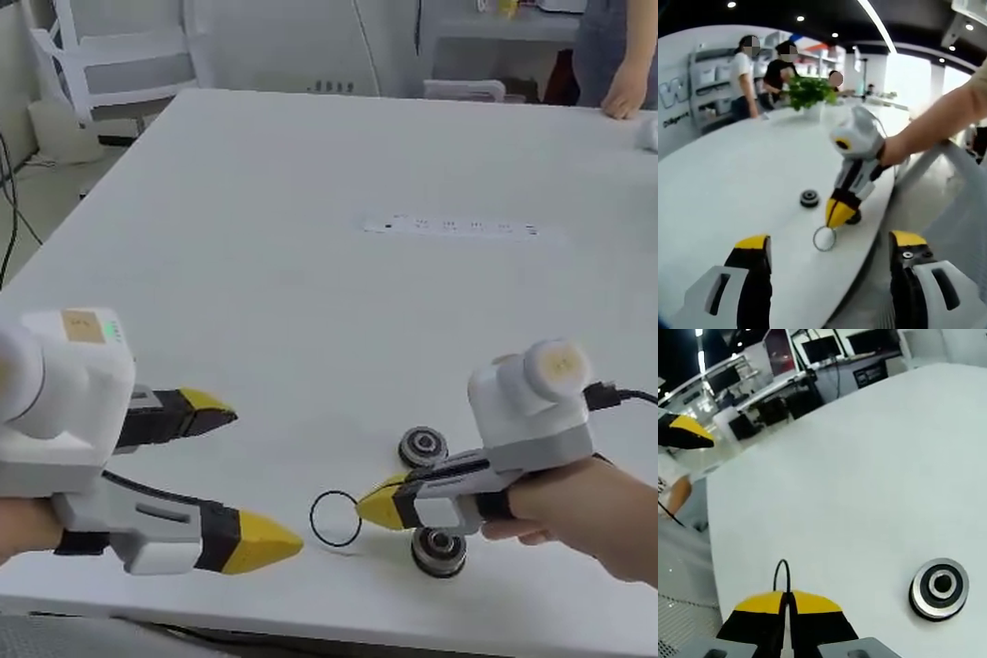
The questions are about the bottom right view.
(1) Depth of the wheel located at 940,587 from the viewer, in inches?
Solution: Depth: 4.0 inches.
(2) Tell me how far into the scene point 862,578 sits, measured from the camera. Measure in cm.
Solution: The depth is 14.7 centimeters.
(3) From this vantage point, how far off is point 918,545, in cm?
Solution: Roughly 15.2 centimeters.
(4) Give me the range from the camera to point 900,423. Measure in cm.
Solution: 32.8 centimeters, roughly.
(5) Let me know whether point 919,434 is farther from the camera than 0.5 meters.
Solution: no
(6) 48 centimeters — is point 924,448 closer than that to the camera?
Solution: yes
